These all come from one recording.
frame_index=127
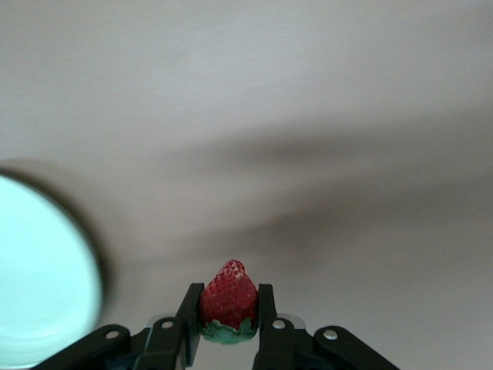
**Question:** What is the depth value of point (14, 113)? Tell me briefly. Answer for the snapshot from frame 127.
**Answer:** Seen from the camera, point (14, 113) lies at a depth of 24.6 cm.

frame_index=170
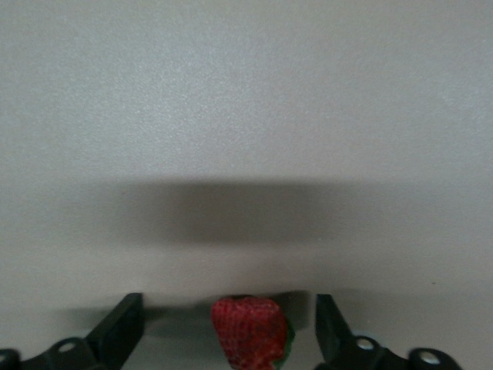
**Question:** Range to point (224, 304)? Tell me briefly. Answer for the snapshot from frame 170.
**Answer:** Seen from the camera, point (224, 304) lies at a depth of 13.5 cm.

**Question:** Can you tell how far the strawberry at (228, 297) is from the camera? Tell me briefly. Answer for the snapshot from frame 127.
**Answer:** From the lens, the strawberry at (228, 297) is about 13.7 cm away.

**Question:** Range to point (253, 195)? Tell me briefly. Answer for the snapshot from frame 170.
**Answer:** The range from the camera to point (253, 195) is 13.8 cm.

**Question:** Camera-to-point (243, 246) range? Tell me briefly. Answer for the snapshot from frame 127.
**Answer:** Relative to the camera, point (243, 246) sits at a depth of 27.0 cm.

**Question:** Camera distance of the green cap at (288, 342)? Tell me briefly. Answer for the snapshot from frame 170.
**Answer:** Looking through the camera, the green cap at (288, 342) is about 13.3 cm away.

